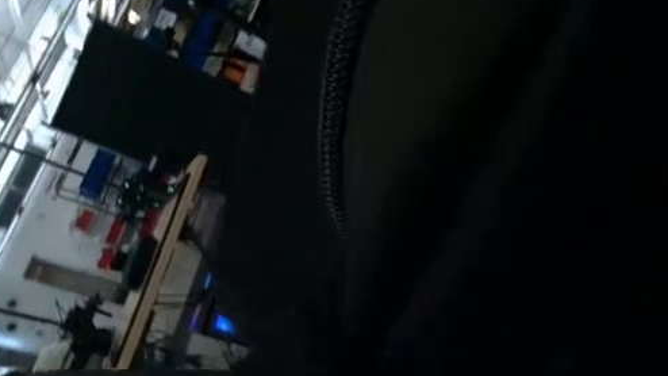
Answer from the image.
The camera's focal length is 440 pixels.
<question>Is it more than 10 meters from the camera to pixel (22, 110)?
Options: No | Yes</question>
<answer>No</answer>
<question>Which is the far one, pixel (156, 181) or pixel (68, 191)?
Options: pixel (68, 191) | pixel (156, 181)</question>
<answer>pixel (68, 191)</answer>
<question>Could you check if pixel (129, 80) is closer to the camera than 5 meters?
Options: No | Yes</question>
<answer>Yes</answer>
<question>Pixel (22, 110) and pixel (156, 181): distance?
Options: 11.39 meters | 6.12 meters | 3.29 meters</question>
<answer>3.29 meters</answer>
<question>i need the depth for pixel (199, 25)
Options: 7.05 meters | 3.80 meters</question>
<answer>3.80 meters</answer>
<question>Measure how far pixel (198, 50) and pixel (185, 337) are from each other.
Options: 4.43 meters | 2.53 meters</question>
<answer>2.53 meters</answer>
<question>Estimate the camera's range to pixel (198, 50).
Options: 3.91 meters | 5.64 meters | 8.13 meters</question>
<answer>3.91 meters</answer>
<question>Is pixel (185, 337) nearer than 5 meters to the camera or not?
Options: No | Yes</question>
<answer>Yes</answer>
